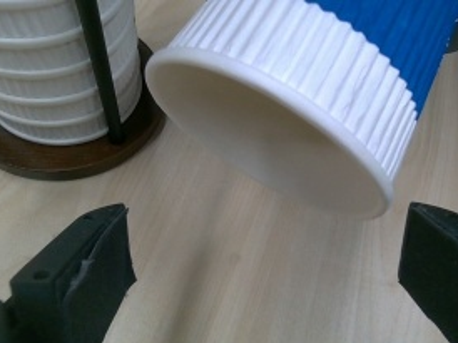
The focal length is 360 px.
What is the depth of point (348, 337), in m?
0.170
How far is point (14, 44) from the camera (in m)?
0.121
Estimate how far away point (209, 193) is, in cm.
19.2
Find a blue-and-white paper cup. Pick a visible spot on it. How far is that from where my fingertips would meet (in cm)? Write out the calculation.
Where the fingertips would meet: at (262, 224), depth ≈ 11.4 cm
Blue-and-white paper cup: at (291, 79), depth ≈ 6.7 cm
Forward = object depth − fingertip depth = 6.7 − 11.4 = -4.7 cm
Right of the fingertips ≈ 0.2 cm
Down from the fingertips ≈ -3.0 cm
Straight-line distance = √(forward² + right² + down²) = √((-4.7)² + 0.2² + (-3.0)²) = 5.6 cm
